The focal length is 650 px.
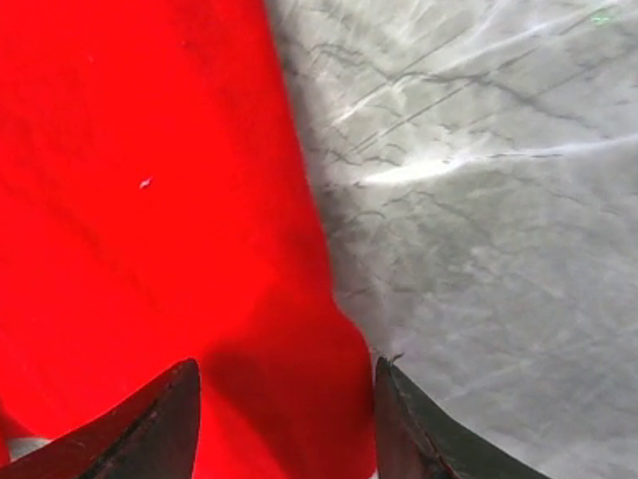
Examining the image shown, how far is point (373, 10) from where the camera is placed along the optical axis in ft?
0.40

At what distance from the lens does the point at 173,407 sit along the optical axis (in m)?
0.12

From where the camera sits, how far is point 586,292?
0.14 metres

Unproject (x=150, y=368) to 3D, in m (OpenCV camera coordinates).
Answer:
(-0.046, 0.035, 0.170)

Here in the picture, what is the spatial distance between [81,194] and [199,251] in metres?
0.03

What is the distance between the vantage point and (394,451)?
0.11 m

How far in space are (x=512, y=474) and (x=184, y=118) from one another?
0.297 feet

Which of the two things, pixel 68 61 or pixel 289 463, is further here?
pixel 289 463

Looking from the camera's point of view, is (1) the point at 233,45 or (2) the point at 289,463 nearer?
(1) the point at 233,45

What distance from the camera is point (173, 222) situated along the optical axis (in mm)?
145

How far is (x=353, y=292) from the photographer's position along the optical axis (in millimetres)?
153

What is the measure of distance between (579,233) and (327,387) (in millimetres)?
67

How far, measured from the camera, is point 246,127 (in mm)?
131

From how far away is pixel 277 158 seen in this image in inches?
5.29

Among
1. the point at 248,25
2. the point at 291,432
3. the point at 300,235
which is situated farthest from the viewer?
the point at 291,432

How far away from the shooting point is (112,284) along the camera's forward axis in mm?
157

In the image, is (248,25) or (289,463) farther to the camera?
(289,463)

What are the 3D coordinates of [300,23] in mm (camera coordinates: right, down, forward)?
(-3, -40, 124)

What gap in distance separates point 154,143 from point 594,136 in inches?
3.45

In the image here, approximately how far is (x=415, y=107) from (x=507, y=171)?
2.3 centimetres

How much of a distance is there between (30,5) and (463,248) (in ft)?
0.33

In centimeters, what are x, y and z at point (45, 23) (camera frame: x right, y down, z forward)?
(-5.2, -4.1, 12.4)

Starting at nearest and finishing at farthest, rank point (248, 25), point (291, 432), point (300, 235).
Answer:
point (248, 25) → point (300, 235) → point (291, 432)
